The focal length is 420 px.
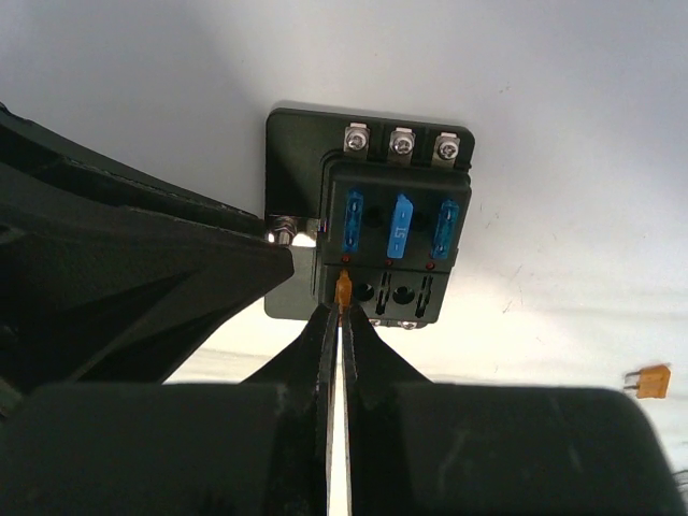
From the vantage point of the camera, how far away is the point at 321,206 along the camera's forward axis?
0.144m

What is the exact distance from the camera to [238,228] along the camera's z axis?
14.8cm

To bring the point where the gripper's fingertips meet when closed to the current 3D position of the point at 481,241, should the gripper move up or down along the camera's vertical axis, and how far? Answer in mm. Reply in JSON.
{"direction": "up", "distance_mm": 26}

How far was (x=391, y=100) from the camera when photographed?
136 millimetres

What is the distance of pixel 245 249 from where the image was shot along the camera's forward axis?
128 millimetres

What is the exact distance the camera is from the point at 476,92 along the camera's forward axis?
5.29 inches

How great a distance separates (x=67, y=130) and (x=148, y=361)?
3.43 inches

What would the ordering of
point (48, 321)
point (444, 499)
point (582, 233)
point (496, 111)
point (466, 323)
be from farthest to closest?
point (466, 323) → point (582, 233) → point (496, 111) → point (48, 321) → point (444, 499)

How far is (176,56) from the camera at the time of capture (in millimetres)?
130

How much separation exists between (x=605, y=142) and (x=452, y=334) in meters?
0.095

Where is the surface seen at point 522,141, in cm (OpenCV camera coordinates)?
(5.9, -4.0, 14.2)

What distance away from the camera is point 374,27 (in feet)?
0.410

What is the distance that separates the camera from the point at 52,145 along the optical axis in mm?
116

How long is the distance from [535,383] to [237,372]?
0.483 feet

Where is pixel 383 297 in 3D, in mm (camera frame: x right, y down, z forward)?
(13, 13, 152)

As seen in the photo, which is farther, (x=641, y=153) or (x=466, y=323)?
(x=466, y=323)

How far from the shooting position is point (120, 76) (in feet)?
0.436

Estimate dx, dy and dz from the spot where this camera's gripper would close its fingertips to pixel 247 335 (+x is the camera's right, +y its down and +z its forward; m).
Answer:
(-0.039, 0.016, 0.041)

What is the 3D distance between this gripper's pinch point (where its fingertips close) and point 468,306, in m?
0.064

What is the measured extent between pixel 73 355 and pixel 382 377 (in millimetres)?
70

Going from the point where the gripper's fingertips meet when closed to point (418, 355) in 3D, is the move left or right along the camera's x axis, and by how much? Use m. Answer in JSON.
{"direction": "right", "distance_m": 0.038}

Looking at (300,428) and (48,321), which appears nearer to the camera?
(300,428)

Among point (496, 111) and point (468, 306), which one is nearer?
point (496, 111)

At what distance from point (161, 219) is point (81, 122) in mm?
61

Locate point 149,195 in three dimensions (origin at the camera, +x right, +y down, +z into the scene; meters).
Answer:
(-0.059, -0.020, 0.125)

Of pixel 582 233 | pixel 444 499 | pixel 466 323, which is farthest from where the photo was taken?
pixel 466 323
